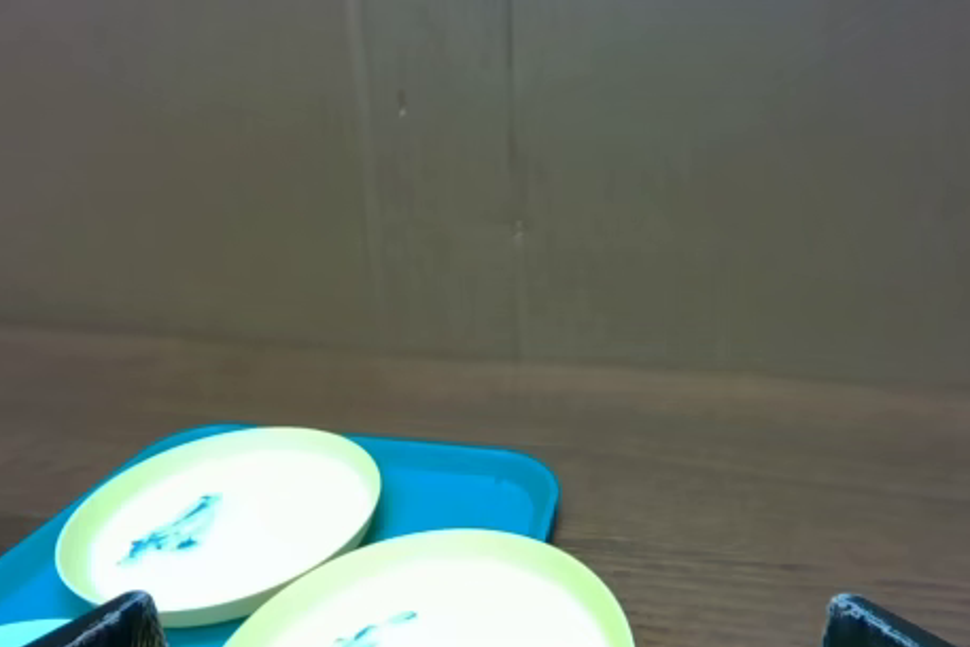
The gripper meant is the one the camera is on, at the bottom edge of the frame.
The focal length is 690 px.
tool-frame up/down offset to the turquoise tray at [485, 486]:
down 7in
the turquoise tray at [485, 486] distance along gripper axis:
12in
